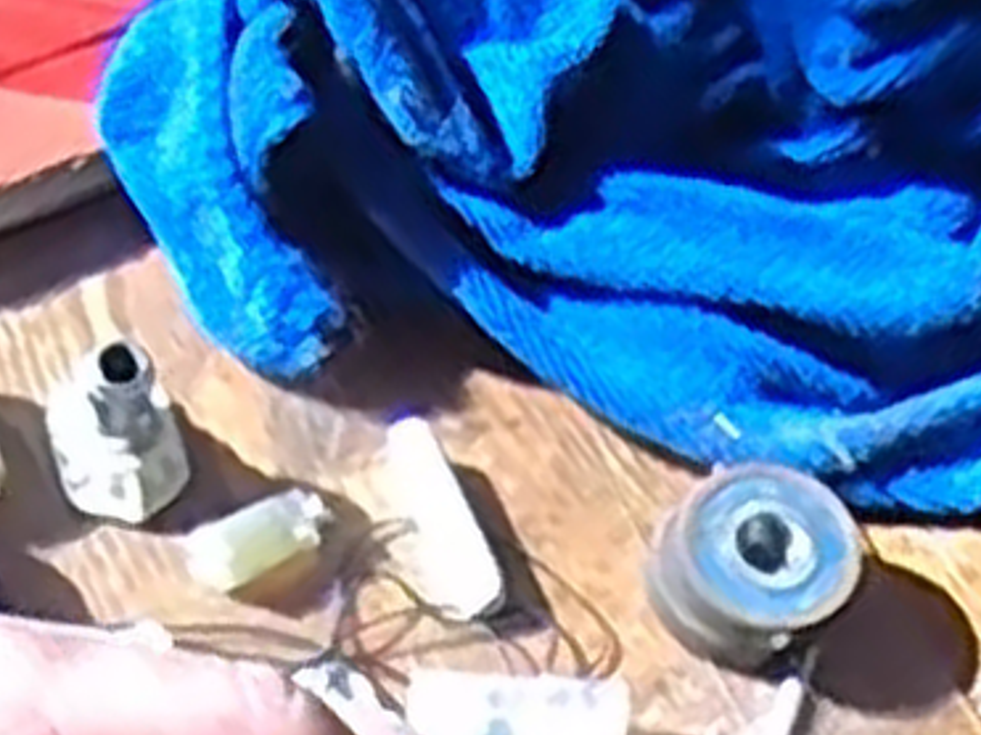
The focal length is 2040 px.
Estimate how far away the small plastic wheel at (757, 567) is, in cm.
33.5
